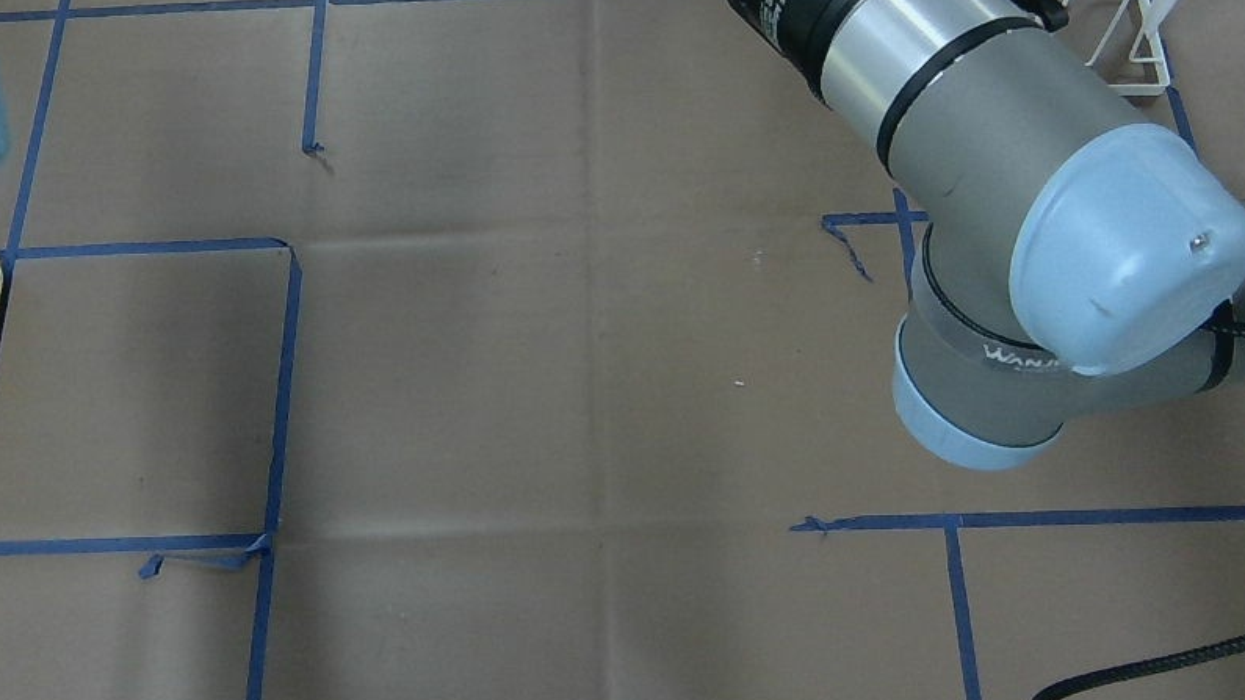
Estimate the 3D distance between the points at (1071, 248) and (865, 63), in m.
0.10
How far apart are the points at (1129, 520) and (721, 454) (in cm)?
28.8
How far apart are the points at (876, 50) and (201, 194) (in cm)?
66.4
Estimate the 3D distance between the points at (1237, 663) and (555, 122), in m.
0.63
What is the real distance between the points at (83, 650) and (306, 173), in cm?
39.5
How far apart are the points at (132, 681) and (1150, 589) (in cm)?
70.7
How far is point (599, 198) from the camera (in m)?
0.90
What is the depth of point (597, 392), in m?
0.83
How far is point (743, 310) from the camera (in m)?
0.85
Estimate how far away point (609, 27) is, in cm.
96.4
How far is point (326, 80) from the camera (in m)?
0.96
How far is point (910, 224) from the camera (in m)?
0.87
